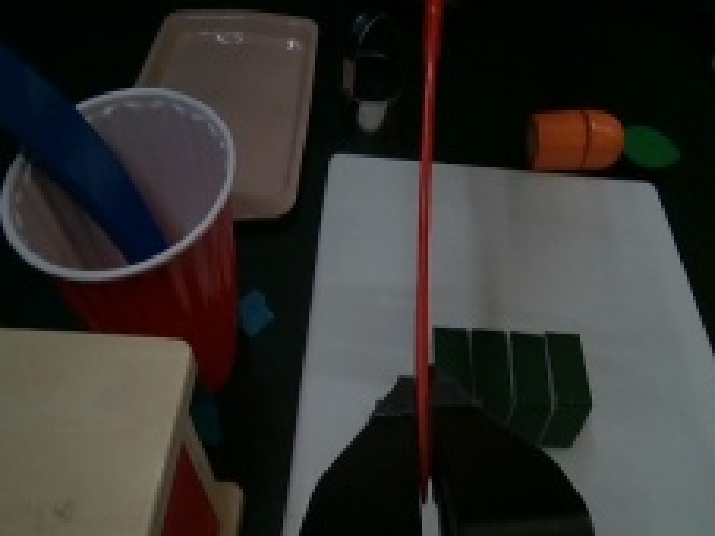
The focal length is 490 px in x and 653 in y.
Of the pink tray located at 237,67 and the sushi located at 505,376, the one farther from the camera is the pink tray.
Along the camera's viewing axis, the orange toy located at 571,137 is 14.4 in out.
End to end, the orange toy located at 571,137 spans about 2.8 in.
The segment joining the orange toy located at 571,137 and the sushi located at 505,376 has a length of 7.5 in.
